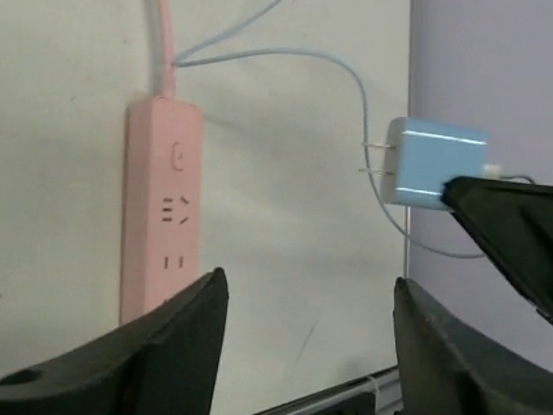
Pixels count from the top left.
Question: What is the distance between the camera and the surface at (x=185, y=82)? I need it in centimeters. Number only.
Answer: 40.5

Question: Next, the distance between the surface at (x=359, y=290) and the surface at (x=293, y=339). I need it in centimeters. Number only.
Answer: 14.0

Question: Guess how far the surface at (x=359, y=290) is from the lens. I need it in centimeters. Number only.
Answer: 61.6

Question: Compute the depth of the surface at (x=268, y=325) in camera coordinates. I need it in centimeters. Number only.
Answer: 47.8

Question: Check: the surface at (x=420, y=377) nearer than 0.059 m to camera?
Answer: No.

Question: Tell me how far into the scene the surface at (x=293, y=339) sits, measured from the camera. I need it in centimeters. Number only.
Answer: 50.7

